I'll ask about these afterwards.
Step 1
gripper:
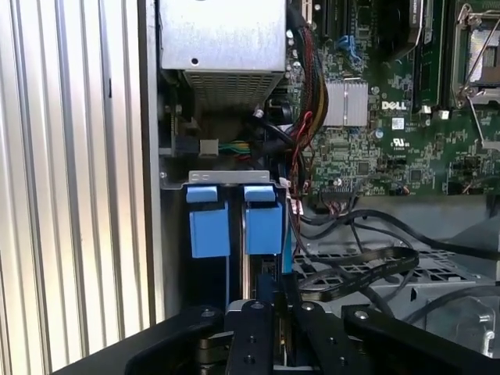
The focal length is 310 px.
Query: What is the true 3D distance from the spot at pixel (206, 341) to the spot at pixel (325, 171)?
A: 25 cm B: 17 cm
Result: A
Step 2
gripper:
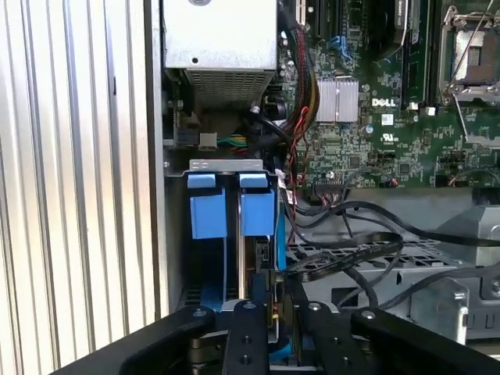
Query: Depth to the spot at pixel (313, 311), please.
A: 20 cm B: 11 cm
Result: B
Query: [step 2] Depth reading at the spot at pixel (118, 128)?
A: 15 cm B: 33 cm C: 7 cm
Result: B
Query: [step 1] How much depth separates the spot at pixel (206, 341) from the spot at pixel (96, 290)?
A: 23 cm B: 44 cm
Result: A
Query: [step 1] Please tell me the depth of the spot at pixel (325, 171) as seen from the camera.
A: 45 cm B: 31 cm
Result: B
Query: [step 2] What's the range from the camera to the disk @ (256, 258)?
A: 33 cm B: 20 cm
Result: B
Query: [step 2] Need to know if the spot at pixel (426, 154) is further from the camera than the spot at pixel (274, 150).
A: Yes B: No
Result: A
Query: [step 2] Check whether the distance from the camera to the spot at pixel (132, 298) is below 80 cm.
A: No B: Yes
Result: B
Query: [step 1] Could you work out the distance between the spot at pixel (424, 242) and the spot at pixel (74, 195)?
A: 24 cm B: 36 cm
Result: B
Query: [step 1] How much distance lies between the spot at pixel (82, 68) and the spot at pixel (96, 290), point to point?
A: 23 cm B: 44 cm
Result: A
